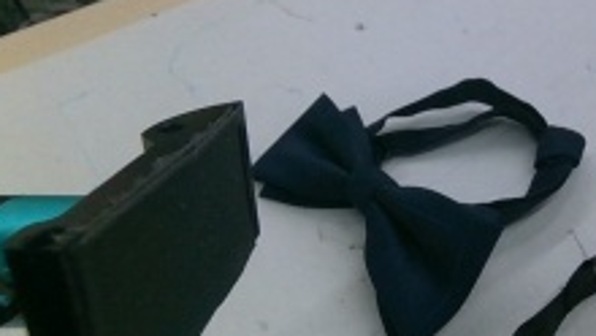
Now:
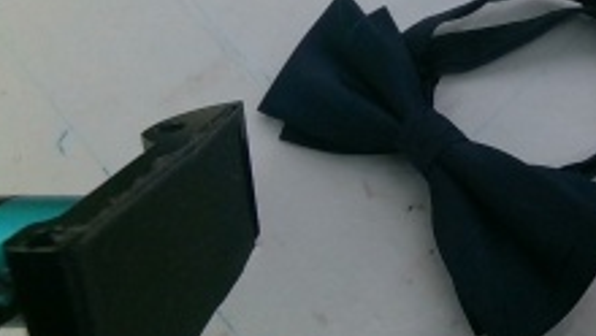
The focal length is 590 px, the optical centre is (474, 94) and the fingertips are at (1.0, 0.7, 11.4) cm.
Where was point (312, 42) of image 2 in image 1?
[296, 127]
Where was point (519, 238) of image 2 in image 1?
[428, 249]
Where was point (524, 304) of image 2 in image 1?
[428, 305]
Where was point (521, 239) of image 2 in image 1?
[430, 250]
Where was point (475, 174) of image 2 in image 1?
[400, 204]
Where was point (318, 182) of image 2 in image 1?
[282, 227]
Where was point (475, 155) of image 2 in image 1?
[404, 193]
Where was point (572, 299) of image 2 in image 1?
[464, 293]
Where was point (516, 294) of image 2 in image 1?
[422, 296]
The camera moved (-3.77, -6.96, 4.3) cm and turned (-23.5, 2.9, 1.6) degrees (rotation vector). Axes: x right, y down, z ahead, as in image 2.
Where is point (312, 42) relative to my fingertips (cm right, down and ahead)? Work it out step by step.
In image 1: (296, 127)
Lens distortion: small
Corrected for the turn = (296, 127) rotated by (23.5, -2.9, -1.6) degrees = (248, -120)
Disparity in y = -120 - 42 = -162 px
Pixels from centre = -120 - 94 = -214 px
Depth = (focal length * move down - pixels from centre * move ahead) / disparity = (590 * (-6.96) - (-214) * 4.3) / (-162) = (-4106.4 - (-920.2)) / (-162) = -3186.2 / (-162) = 19.7 cm
Right of the camera = (x - centre x) * depth / focal length = (312 - 474) * 19.7 / 590 = -5.4 cm
Down from the camera = (y - centre y) * depth / focal length = (42 - 94) * 19.7 / 590 = -1.7 cm
From the fingertips = (right, down, depth) - fingertips = (-5.4, -1.7, 19.7) - (1.0, 0.7, 11.4) = (-6.4, -2.4, 8.3) cm
Would closing now pinch that exact spot? no
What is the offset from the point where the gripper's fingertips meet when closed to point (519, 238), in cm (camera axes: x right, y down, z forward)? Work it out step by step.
In image 1: (428, 249)
Lens distortion: small
Corrected for the turn = (428, 249) rotated by (23.5, -2.9, -1.6) degrees = (400, 5)
Disparity in y = 5 - 238 = -233 px
Pixels from centre = 5 - 94 = -89 px
Depth = (focal length * move down - pixels from centre * move ahead) / disparity = (590 * (-6.96) - (-89) * 4.3) / (-233) = (-4106.4 - (-382.7)) / (-233) = -3723.7 / (-233) = 16.0 cm
Right of the camera = (x - centre x) * depth / focal length = (519 - 474) * 16.0 / 590 = 1.2 cm
Down from the camera = (y - centre y) * depth / focal length = (238 - 94) * 16.0 / 590 = 3.9 cm
From the fingertips = (right, down, depth) - fingertips = (1.2, 3.9, 16.0) - (1.0, 0.7, 11.4) = (0.2, 3.2, 4.6) cm
Would closing now pinch that exact spot? no
